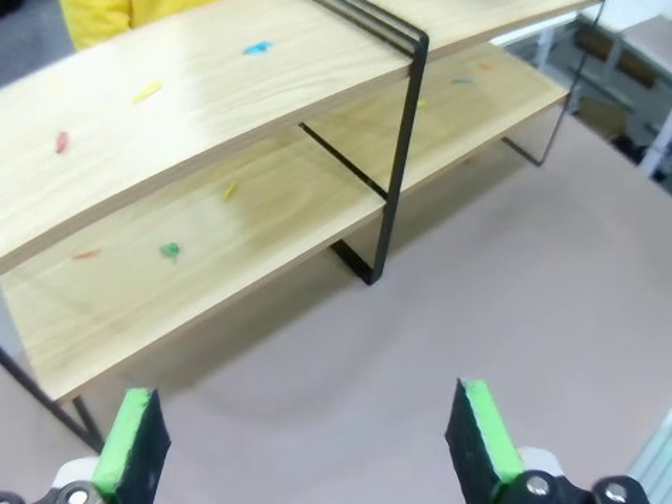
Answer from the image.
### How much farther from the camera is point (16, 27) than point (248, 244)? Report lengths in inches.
About 82.2 inches

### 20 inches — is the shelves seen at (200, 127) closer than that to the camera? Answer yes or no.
Yes

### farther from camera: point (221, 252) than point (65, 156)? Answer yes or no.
Yes

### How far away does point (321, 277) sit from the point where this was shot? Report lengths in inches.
About 27.1 inches

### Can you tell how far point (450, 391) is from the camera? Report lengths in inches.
About 23.7 inches

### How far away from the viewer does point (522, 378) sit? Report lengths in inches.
About 24.3 inches

